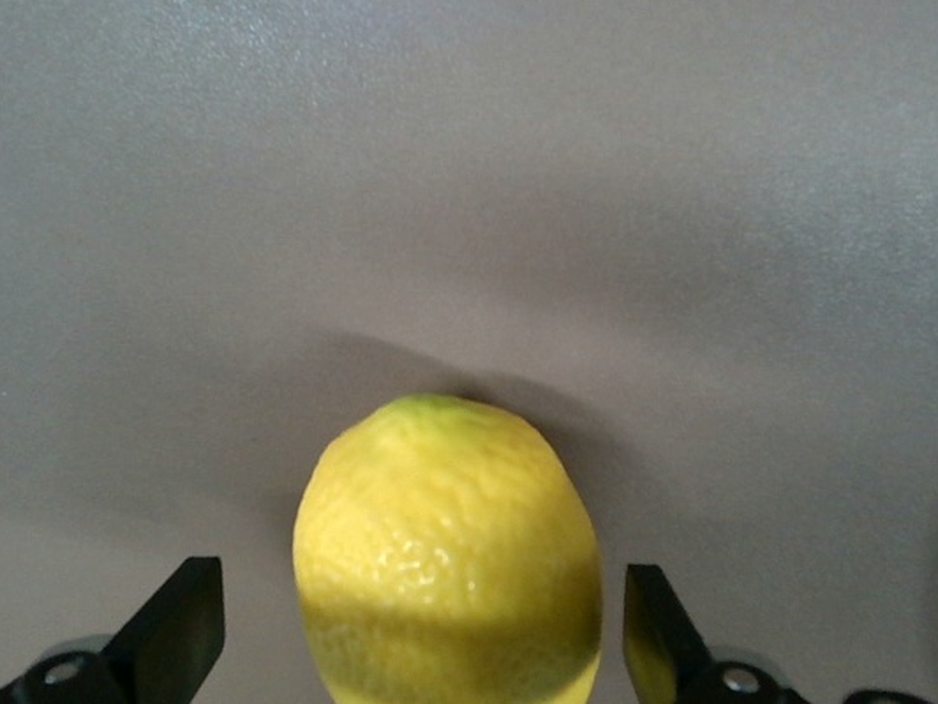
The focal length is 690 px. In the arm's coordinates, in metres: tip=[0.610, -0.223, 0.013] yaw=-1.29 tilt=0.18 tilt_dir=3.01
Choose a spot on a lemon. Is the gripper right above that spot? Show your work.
Lemon: pixel (443, 567)
Spot straight below the gripper: (424, 596)
Gap right in the picture ≈ 0.010 m
Gap up in the picture ≈ 0.034 m
Picture right, in the arm's axes = (cos(yaw), sin(yaw)) = (cos(-1.29), sin(-1.29)) = (0.277, -0.961)
Picture up, in the arm's axes = (-sin(yaw), cos(yaw)) = (0.961, 0.277)
Move = gap right × picture right + gap up × picture up = 0.010 × (0.277, -0.961) + 0.034 × (0.961, 0.277) = (0.035, 0.000) m
New position = tip + move = (0.610, -0.223) + (0.035, 0.000) = (0.645, -0.223) m
Length of the move = √(0.035² + 0.000²) = 0.035 m
Lined up (within 0.02 m)? 0.035 ≥ 0.02, so no
